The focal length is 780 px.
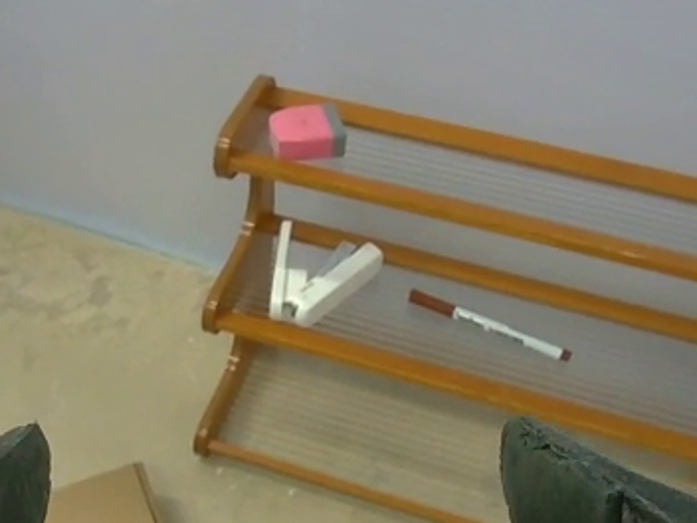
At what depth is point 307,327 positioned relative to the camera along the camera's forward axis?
642 mm

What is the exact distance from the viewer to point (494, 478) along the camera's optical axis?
72.1 centimetres

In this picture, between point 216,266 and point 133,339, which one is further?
point 216,266

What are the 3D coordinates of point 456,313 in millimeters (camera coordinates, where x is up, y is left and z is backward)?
(-45, -89, -659)

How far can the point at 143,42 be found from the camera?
75.0 cm

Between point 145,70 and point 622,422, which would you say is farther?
point 145,70

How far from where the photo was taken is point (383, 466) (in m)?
0.73

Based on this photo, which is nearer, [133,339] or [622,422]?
[622,422]

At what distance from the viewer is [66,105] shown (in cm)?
83.2

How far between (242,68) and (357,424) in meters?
0.35

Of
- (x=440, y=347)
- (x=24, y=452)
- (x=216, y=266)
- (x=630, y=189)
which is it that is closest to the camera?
(x=24, y=452)

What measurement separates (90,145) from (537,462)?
0.81 metres

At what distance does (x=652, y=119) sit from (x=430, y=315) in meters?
0.23

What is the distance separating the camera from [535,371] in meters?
0.64

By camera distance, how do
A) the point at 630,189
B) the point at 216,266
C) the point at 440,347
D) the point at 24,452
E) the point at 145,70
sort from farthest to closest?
the point at 216,266, the point at 145,70, the point at 440,347, the point at 630,189, the point at 24,452

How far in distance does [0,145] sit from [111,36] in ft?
0.81

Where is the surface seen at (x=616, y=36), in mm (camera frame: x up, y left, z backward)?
(163, -195, -606)

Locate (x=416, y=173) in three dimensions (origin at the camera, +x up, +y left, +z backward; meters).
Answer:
(0.065, -0.050, -0.606)

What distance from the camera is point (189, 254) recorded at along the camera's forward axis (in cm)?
90.6

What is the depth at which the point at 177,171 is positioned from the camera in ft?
2.74

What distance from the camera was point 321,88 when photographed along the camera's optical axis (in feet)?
2.35

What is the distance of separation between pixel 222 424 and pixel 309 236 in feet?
0.68

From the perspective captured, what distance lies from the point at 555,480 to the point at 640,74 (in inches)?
21.81
